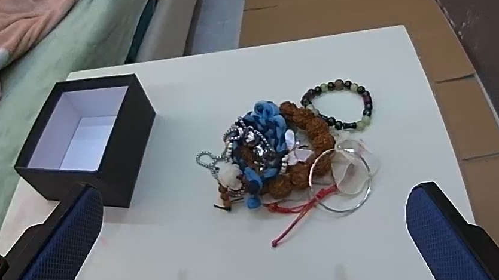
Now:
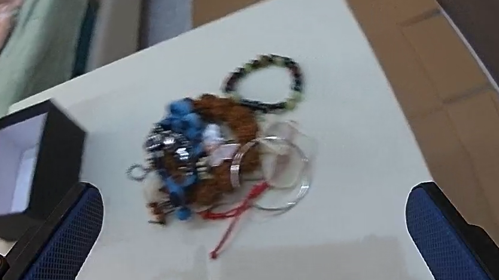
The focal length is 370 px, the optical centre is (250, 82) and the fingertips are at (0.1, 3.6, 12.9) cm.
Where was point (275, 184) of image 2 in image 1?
[342, 190]
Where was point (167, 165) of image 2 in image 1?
[245, 156]
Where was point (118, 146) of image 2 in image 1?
[187, 133]
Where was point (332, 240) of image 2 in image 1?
[384, 244]
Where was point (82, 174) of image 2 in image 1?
[146, 152]
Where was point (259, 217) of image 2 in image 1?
[323, 216]
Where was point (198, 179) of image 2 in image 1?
[278, 173]
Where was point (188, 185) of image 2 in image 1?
[268, 177]
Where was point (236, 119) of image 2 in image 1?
[315, 128]
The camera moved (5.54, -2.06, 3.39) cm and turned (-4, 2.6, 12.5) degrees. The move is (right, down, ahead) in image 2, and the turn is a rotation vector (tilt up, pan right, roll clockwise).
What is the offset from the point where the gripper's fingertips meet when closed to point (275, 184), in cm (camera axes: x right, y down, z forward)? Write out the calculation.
Match in image 1: (342, 190)
Lens distortion: too large to triangulate
Depth by eye ≈ 25.0 cm
Right of the camera ≈ 1.8 cm
Down from the camera ≈ 7.1 cm
Offset = (right, down, depth) - fingertips = (1.8, 7.1, 25.0) - (0.1, 3.6, 12.9) = (1.7, 3.5, 12.1) cm
Would the fingertips close on that exact spot? no
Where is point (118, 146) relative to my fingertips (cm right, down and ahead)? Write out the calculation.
Match in image 1: (187, 133)
Lens distortion: too large to triangulate
Depth by eye ≈ 32.2 cm
Right of the camera ≈ -12.2 cm
Down from the camera ≈ 5.9 cm
Offset = (right, down, depth) - fingertips = (-12.2, 5.9, 32.2) - (0.1, 3.6, 12.9) = (-12.3, 2.3, 19.3) cm
Would the fingertips close on that exact spot? no
